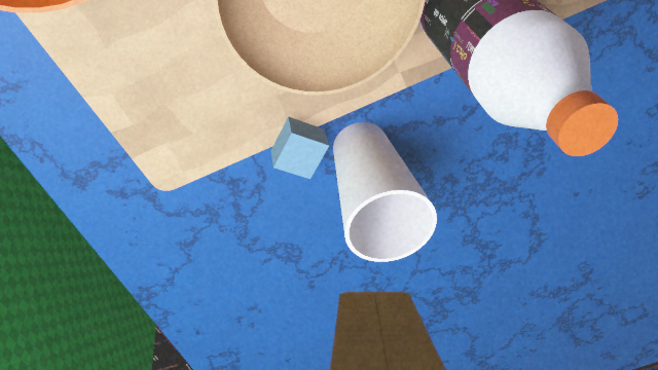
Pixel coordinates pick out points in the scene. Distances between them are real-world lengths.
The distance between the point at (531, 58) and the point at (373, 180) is 145 millimetres.
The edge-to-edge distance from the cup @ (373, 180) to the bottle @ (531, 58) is 77 millimetres.
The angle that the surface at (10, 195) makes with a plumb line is 0 degrees.
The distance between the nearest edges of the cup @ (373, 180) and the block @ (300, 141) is 12 millimetres.
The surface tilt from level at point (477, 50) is 90 degrees.
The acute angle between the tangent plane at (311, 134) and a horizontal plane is 89 degrees.
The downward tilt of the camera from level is 52 degrees.
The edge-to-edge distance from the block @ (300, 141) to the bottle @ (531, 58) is 113 millimetres.
